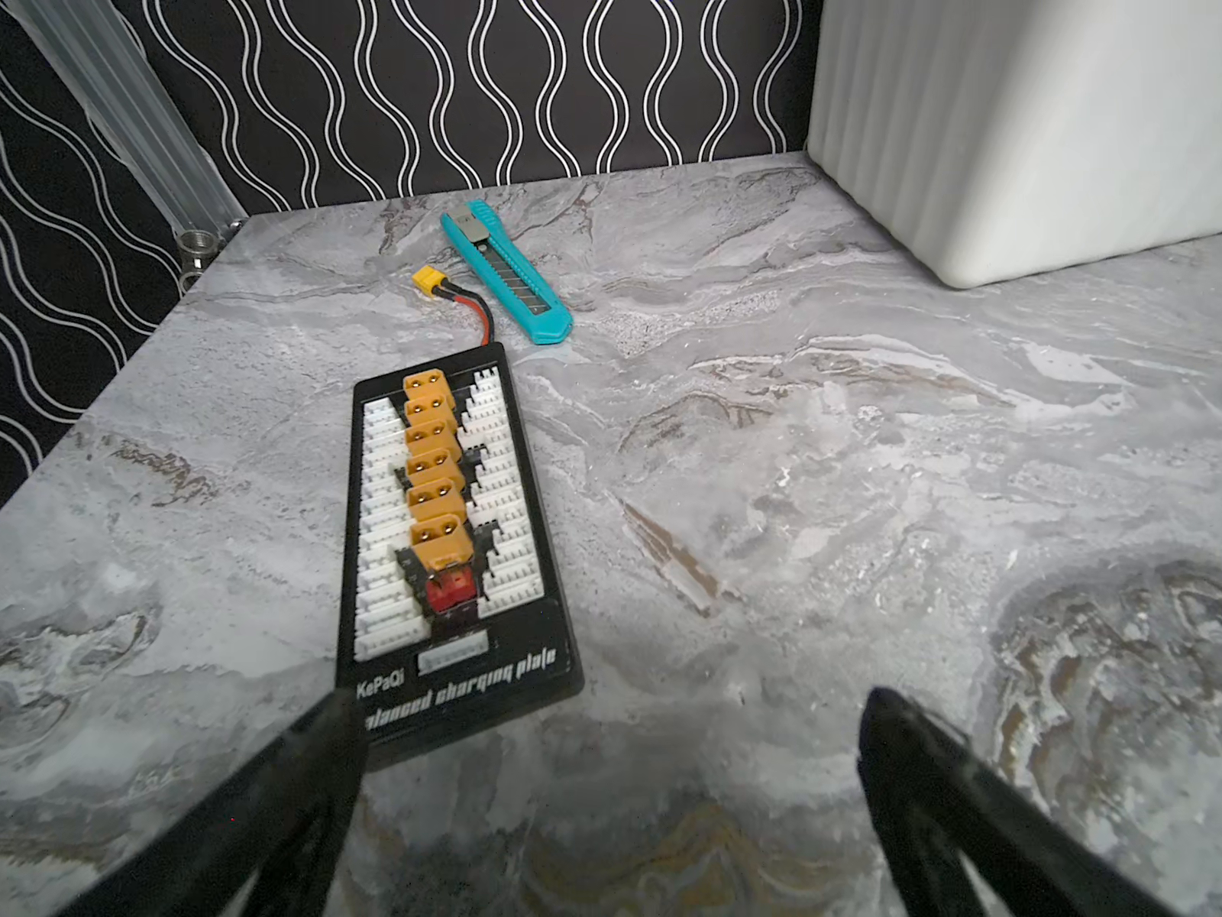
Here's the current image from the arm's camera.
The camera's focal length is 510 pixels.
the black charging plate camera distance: 0.139 m
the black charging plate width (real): 0.068 m
